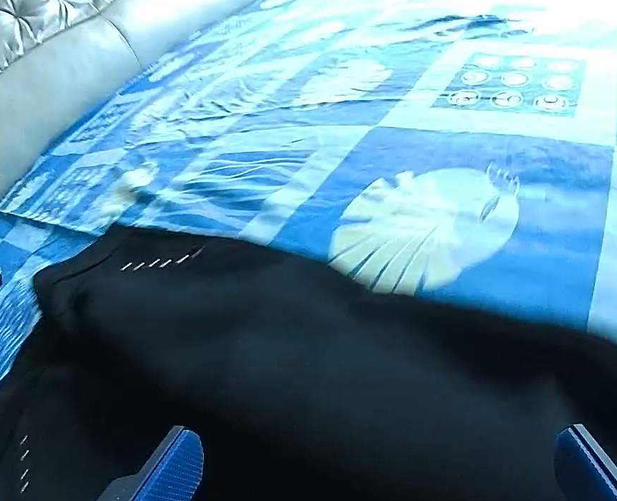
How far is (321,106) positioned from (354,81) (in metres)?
0.066

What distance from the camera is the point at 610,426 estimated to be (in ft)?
0.463

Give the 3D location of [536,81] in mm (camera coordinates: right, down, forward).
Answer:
(229, -188, 389)

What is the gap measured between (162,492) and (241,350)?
5.07 inches

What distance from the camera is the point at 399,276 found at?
0.863 feet

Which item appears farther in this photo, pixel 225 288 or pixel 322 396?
pixel 225 288

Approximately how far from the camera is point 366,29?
27.30 inches

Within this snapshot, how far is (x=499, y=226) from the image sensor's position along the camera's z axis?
10.33 inches

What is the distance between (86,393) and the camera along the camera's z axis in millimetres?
266

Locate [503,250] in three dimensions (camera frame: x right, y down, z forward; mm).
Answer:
(119, -2, 248)

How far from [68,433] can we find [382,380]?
0.219 metres

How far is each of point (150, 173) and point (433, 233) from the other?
16.33 inches

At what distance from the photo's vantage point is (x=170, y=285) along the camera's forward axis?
0.290 m

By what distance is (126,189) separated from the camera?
1.825 feet

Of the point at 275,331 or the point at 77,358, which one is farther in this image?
the point at 77,358

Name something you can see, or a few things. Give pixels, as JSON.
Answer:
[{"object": "cream tufted headboard", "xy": [53, 18]}]

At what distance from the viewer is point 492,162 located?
313mm

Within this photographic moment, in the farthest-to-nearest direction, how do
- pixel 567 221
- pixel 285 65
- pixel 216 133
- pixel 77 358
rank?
pixel 285 65
pixel 216 133
pixel 77 358
pixel 567 221
